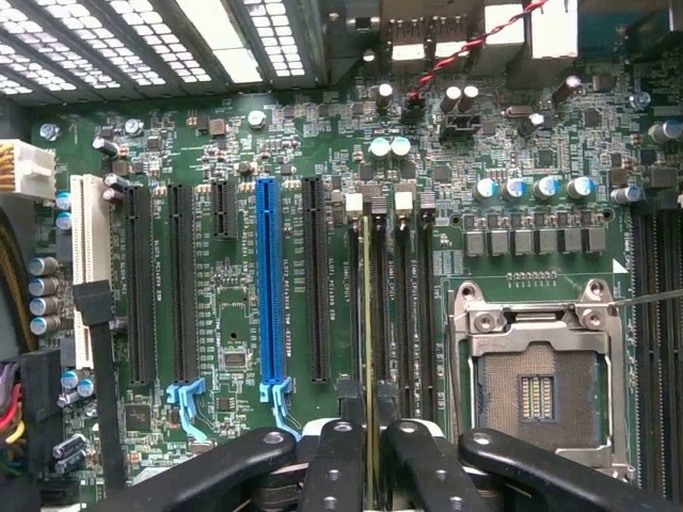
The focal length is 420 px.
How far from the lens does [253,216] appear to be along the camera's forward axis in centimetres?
19.3

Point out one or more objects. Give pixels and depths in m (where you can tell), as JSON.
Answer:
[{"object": "CPU socket", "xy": [539, 385], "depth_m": 0.183}, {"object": "ram", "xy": [365, 321]}]

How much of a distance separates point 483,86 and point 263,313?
0.463ft

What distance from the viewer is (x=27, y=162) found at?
180 mm

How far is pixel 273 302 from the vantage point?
7.25 inches

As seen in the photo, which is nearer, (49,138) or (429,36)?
(429,36)

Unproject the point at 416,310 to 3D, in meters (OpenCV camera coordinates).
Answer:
(0.034, 0.022, 0.187)

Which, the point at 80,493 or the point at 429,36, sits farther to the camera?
the point at 80,493

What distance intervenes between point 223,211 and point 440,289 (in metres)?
0.102

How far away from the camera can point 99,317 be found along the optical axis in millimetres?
176

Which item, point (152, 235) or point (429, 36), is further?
point (152, 235)

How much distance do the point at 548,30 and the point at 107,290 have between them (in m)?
0.206

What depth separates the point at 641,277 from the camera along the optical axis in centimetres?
18.0

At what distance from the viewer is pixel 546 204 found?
185mm

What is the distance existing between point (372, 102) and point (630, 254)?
13.2cm

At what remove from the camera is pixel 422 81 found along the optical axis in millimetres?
163

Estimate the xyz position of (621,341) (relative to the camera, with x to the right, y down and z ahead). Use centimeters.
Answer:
(12.3, 3.5, 18.1)

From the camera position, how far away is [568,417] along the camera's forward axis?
0.596 feet
